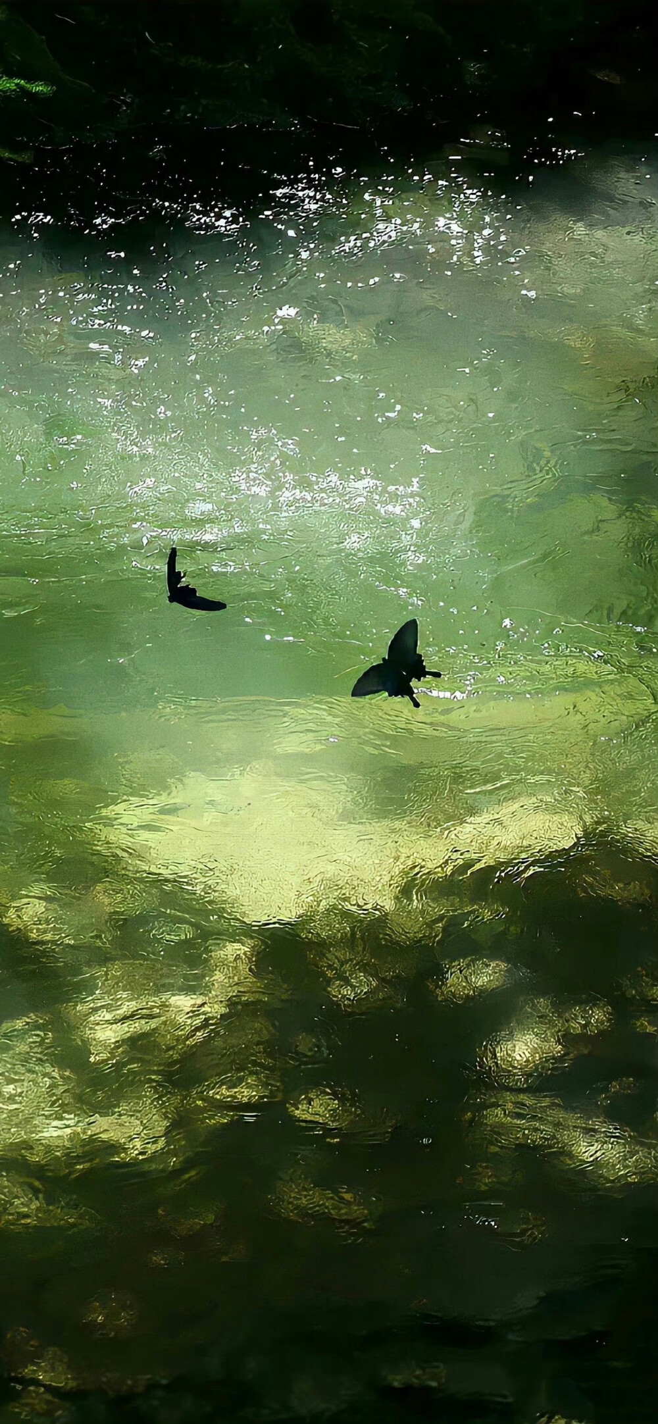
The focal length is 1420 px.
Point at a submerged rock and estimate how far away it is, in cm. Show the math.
Location: (540, 1040)
Edge pixels: (485, 1070), (607, 1004)
Span in the image = √((607 - 485)² + (1070 - 1004)²) = 139 px
Physical span ≈ 22.0 cm
Depth = focal length · physical span / span in the image = 1420 · 22.0 / 139 = 224.7 cm
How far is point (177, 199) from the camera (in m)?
2.57
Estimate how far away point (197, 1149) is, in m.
2.22
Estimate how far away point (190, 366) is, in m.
2.50
